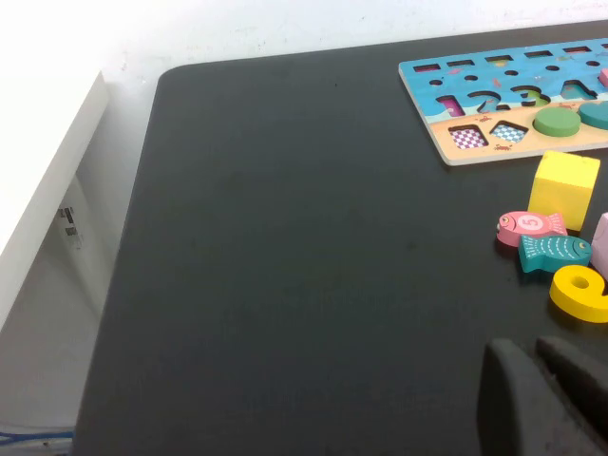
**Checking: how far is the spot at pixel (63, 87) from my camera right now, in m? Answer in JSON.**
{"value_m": 0.633}

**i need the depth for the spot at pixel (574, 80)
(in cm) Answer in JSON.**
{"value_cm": 55.7}

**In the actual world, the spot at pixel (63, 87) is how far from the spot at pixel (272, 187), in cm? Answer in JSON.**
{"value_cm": 31.6}

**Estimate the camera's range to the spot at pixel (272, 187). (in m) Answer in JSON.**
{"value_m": 0.463}

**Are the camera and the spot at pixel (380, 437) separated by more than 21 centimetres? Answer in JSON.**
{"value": true}

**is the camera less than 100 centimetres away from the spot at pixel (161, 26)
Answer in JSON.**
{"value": true}

